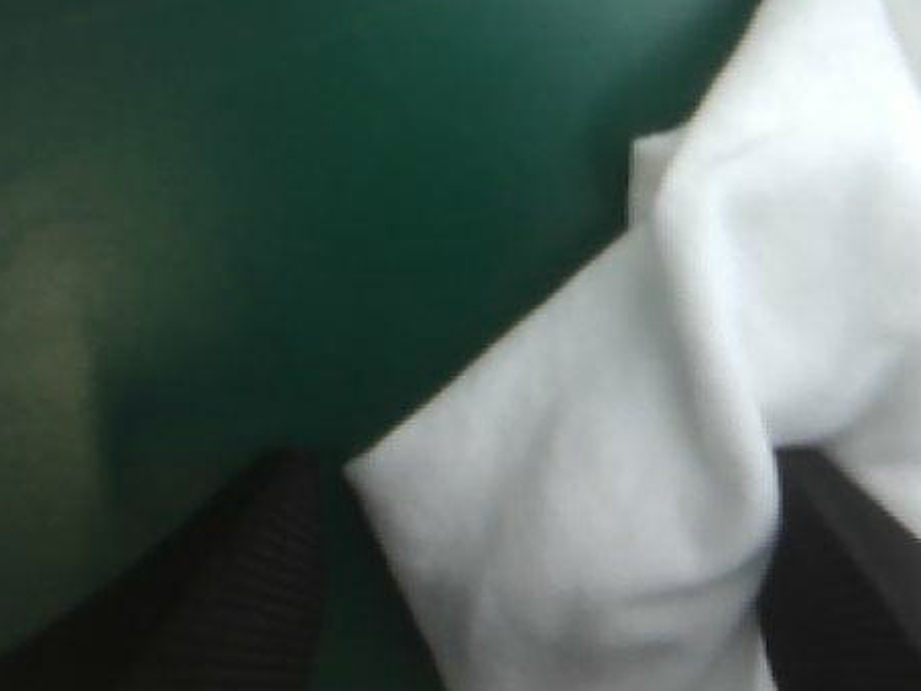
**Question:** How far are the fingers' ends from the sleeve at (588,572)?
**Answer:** 0.012 m

